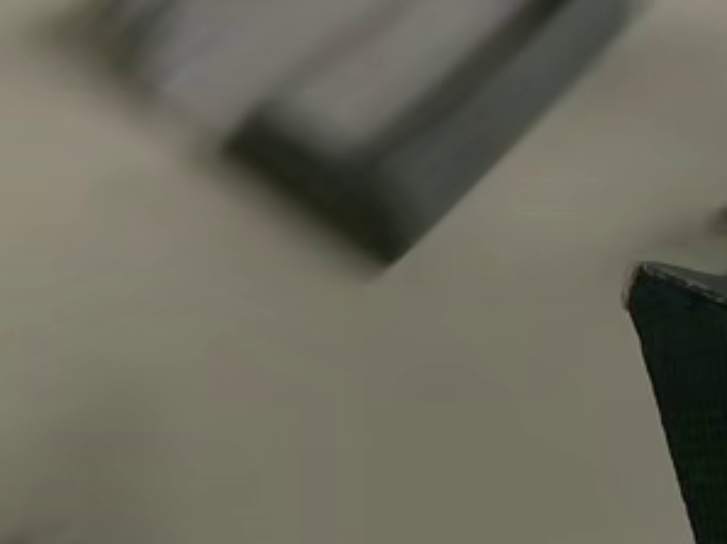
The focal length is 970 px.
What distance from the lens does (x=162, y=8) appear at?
28.1cm

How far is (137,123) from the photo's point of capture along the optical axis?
0.916 feet

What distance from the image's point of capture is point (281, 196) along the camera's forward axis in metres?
0.268

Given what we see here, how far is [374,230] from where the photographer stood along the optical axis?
0.842 ft

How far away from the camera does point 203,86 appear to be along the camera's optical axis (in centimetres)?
29.6

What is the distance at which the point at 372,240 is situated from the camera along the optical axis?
0.853 feet

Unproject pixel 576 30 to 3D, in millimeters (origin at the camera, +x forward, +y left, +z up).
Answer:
(333, -71, 82)

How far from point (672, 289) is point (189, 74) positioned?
221 millimetres

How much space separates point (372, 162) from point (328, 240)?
0.029 meters

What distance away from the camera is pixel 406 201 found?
25.1 centimetres

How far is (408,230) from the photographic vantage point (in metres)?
0.258

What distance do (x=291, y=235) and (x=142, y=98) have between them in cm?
6.6

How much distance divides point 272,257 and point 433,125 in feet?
0.188

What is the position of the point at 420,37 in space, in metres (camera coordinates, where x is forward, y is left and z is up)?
(0.343, -0.020, 0.083)

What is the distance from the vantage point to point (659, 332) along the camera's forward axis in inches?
4.05

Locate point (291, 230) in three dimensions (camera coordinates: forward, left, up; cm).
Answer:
(26.9, 2.1, 1.2)
